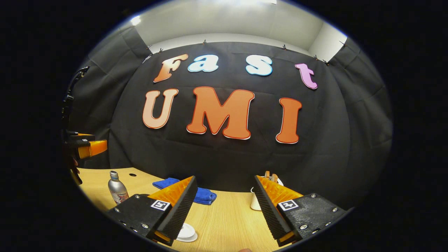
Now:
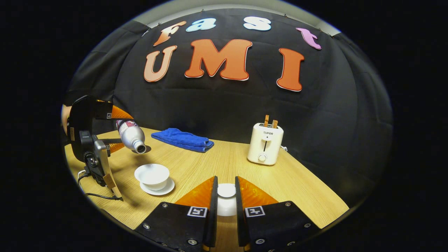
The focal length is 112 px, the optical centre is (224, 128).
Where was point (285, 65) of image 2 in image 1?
[284, 117]
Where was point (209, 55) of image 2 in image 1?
[211, 108]
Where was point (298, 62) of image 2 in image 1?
[296, 112]
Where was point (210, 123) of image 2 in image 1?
[211, 176]
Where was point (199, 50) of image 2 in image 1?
[202, 102]
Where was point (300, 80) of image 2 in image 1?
[297, 131]
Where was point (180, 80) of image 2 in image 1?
[182, 133]
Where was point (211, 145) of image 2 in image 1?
[215, 197]
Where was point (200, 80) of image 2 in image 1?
[202, 136]
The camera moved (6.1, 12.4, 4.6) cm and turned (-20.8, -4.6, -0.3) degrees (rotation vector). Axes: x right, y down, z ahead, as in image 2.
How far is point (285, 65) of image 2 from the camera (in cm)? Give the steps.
Same point in image 1: (284, 117)
Lens distortion: too large to triangulate
Depth by eye ≈ 44.2 cm
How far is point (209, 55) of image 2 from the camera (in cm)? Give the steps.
Same point in image 1: (211, 108)
Lens distortion: too large to triangulate
Depth by eye ≈ 50.9 cm
